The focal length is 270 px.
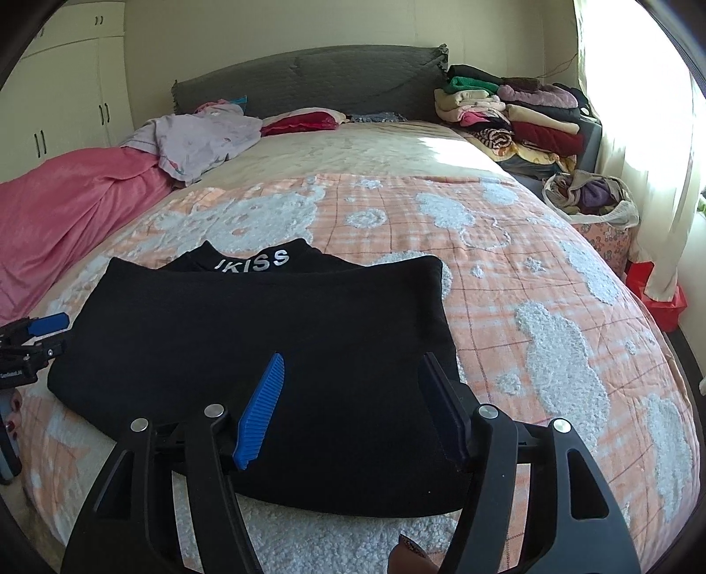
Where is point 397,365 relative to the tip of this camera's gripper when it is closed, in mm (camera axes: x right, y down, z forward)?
(30, 15, 49)

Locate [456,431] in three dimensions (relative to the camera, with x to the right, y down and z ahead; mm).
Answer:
(31, 42, 69)

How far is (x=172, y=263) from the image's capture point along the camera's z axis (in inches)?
11.79

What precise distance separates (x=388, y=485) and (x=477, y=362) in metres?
0.118

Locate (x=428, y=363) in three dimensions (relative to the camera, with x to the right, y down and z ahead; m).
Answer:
(0.032, 0.030, 0.105)

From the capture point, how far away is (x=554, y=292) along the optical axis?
24.8 centimetres

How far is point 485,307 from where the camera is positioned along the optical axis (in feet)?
0.793

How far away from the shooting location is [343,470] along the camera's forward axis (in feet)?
0.430

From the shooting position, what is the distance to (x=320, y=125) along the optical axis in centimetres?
122.5

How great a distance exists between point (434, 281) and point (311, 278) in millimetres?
117

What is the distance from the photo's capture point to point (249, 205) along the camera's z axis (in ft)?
1.540

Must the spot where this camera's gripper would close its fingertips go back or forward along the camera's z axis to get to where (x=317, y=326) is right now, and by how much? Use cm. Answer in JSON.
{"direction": "forward", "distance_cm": 8.5}

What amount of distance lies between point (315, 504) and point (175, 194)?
82.1 centimetres

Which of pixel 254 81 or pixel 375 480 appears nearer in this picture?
pixel 375 480

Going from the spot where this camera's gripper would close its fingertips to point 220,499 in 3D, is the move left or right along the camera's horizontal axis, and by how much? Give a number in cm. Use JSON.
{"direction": "left", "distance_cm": 2.9}

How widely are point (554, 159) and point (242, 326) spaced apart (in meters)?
1.713

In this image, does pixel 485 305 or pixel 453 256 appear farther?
pixel 453 256

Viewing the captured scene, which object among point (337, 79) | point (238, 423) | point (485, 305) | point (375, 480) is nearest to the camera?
point (238, 423)

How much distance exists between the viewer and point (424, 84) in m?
1.418

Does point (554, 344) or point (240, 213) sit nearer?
point (554, 344)

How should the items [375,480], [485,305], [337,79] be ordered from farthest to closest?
1. [337,79]
2. [485,305]
3. [375,480]

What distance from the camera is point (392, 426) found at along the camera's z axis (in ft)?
0.481

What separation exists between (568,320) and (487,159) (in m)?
0.720

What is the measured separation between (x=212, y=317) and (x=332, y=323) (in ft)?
0.369

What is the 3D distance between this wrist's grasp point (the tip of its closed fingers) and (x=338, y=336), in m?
0.077

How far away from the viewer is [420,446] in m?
0.135

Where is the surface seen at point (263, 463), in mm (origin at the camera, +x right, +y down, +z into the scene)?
(-54, 107, 136)
